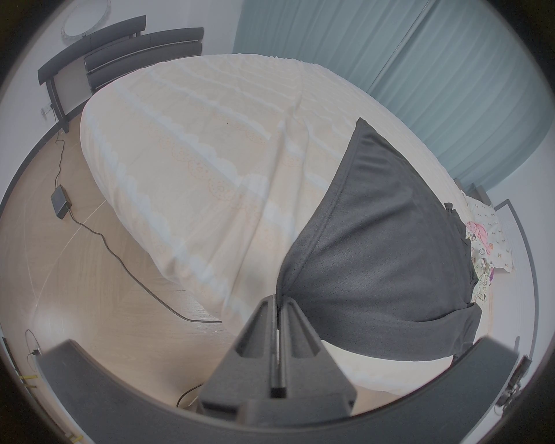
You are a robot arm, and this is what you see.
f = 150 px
distance the surface at (402, 301) and the surface at (237, 221) -> 186 mm
Which sits in front relative to the camera, the surface at (327, 292) or the surface at (323, 207)? -> The surface at (327, 292)
In this photo, does the surface at (402, 301) lie less than 70 mm from the point the shot was taken from? -> No
